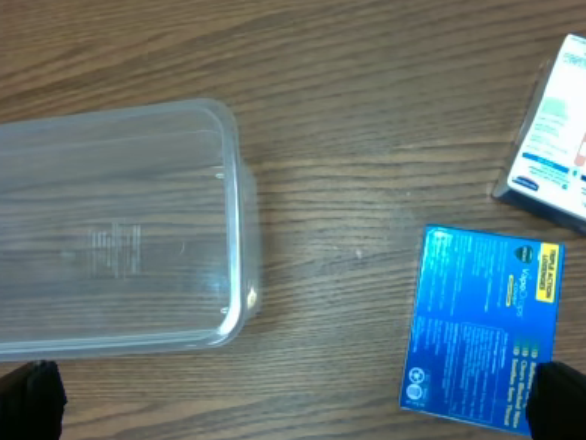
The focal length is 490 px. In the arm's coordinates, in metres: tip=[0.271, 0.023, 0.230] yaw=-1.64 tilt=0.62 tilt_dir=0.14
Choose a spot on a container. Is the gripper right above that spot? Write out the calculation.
Container: pixel (46, 236)
Going straight down, the gripper lands at: (341, 325)
Gap right in the image ≈ -0.228 m
Gap up in the image ≈ 0.062 m
Image right, in the arm's axes = (cos(yaw), sin(yaw)) = (cos(-1.64), sin(-1.64)) = (-0.069, -0.998)
Image up, in the arm's axes = (-sin(yaw), cos(yaw)) = (0.998, -0.069)
Move = gap right × image right + gap up × image up = -0.228 × (-0.069, -0.998) + 0.062 × (0.998, -0.069) = (0.078, 0.223) m
Target = tip + move = (0.271, 0.023) + (0.078, 0.223) = (0.349, 0.246) m
Length of the move = √(0.078² + 0.223²) = 0.236 m
Lined up (within 0.02 m)? 0.236 ≥ 0.02, so no
